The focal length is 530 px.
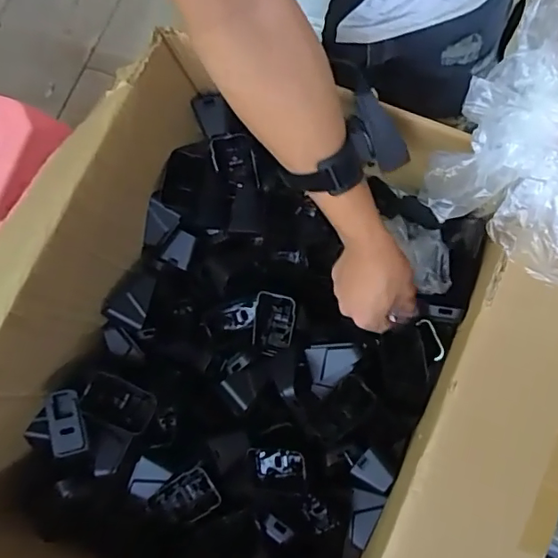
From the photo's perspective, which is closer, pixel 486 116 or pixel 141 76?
pixel 486 116

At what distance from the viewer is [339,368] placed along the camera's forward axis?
1.796ft

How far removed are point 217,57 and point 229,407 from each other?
0.365 metres

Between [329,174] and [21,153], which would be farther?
[21,153]

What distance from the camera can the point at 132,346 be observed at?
0.639 m

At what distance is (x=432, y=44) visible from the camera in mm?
521

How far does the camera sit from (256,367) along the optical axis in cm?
58.6

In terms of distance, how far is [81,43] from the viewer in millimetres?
1514

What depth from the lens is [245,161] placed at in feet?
2.148

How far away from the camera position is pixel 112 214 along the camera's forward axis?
1.865ft

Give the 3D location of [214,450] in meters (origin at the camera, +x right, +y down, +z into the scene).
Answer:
(-0.060, 0.172, 0.544)

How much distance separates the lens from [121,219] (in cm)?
58.7

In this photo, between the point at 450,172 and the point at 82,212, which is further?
the point at 82,212

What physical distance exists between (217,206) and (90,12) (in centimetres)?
116.3

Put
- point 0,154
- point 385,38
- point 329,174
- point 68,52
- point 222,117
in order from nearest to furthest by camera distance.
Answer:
point 329,174
point 385,38
point 222,117
point 0,154
point 68,52

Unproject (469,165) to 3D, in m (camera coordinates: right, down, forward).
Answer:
(0.138, -0.082, 0.366)

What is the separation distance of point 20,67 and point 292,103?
1.408m

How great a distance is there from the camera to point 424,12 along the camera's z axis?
1.569 ft

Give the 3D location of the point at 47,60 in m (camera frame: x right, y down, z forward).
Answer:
(-0.605, -0.583, 1.531)

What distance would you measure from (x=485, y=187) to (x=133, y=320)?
15.85 inches

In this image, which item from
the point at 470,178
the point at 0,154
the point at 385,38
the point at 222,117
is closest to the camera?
the point at 470,178

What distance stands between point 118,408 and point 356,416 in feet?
0.812

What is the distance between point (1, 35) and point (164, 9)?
453mm
